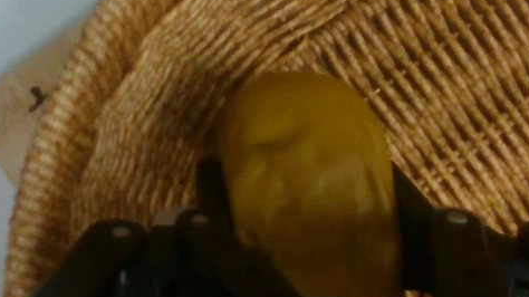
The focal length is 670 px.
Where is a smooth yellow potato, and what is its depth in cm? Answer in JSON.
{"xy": [309, 174], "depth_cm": 15.3}
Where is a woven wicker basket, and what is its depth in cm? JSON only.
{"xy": [163, 49], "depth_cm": 19.7}
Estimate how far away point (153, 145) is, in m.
0.213
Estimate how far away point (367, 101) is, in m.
0.225
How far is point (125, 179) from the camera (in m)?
0.206
